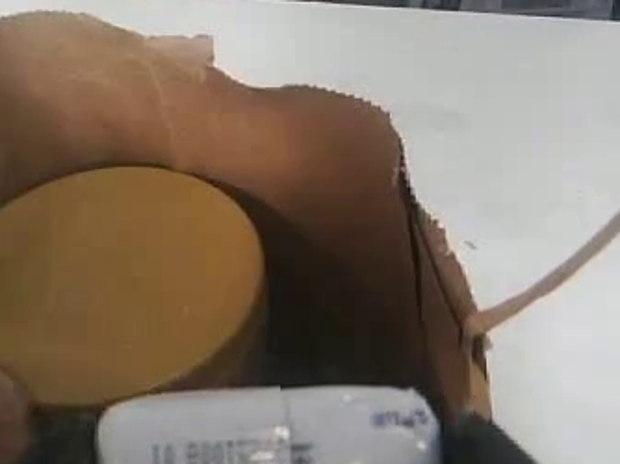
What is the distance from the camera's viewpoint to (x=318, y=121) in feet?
0.774

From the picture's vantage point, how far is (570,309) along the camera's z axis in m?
0.518

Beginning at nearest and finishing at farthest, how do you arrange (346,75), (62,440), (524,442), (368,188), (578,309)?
(62,440)
(368,188)
(524,442)
(578,309)
(346,75)

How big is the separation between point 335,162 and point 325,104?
15mm

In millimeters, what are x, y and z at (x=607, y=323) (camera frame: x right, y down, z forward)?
(162, 50, 509)

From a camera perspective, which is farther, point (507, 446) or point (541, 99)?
point (541, 99)

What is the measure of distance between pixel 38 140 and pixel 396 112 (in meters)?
0.427

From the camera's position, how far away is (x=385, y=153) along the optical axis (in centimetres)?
22.1

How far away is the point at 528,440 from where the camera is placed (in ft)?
1.512

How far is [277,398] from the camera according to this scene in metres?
0.115

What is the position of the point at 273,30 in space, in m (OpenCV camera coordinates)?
(-0.030, -0.165, 0.748)

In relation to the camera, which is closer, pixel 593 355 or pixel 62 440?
pixel 62 440

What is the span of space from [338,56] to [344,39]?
0.93 inches

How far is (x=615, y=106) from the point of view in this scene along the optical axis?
2.102ft

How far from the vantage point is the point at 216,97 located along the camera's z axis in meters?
0.252

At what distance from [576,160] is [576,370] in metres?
0.170

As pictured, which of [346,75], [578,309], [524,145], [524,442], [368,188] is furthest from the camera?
[346,75]

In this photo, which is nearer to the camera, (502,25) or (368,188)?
(368,188)

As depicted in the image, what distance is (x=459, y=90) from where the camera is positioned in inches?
26.40

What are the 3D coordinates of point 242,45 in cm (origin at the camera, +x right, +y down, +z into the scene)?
(-5.5, -15.1, 73.7)

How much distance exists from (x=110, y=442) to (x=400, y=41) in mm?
644

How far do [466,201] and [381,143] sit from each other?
0.374 metres

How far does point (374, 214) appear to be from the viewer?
9.10 inches
